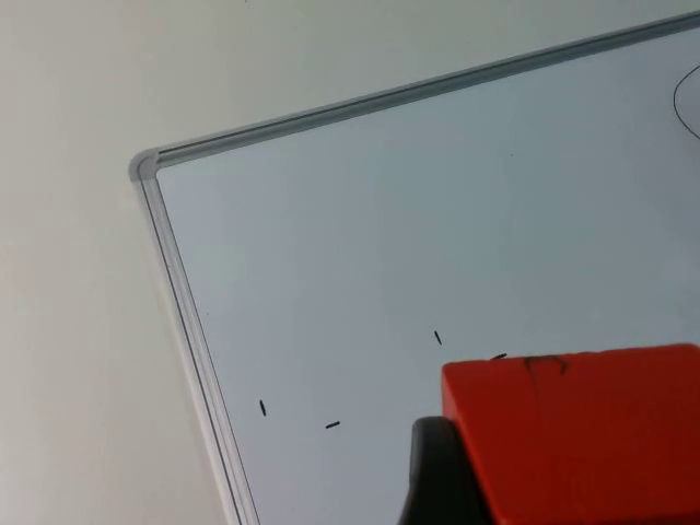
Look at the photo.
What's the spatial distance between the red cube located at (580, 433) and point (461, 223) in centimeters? around 39.2 centimetres
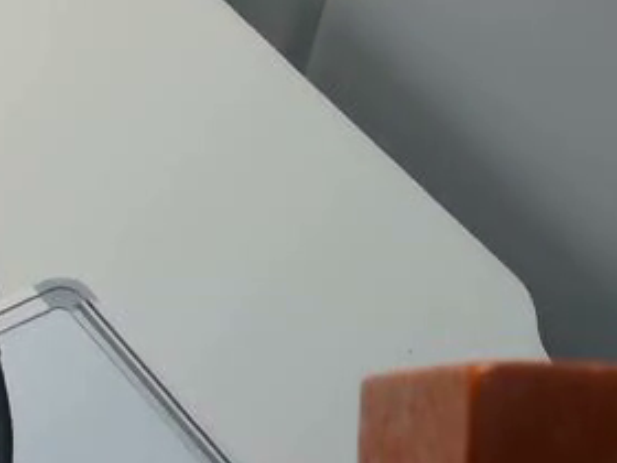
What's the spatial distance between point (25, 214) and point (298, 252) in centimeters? around 15.4 centimetres
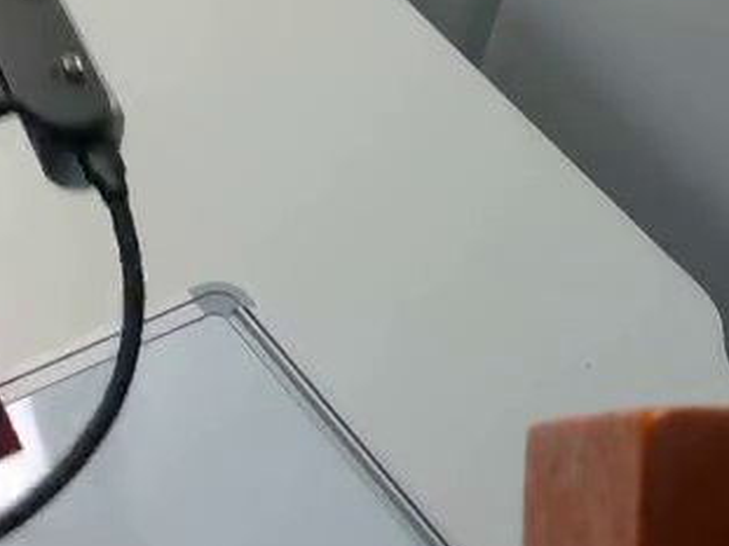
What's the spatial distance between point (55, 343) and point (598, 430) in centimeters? around 57.5 centimetres
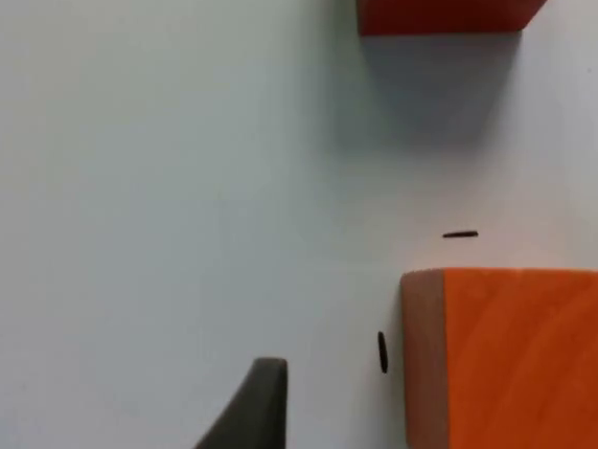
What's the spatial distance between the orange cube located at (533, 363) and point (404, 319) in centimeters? around 5.1 centimetres
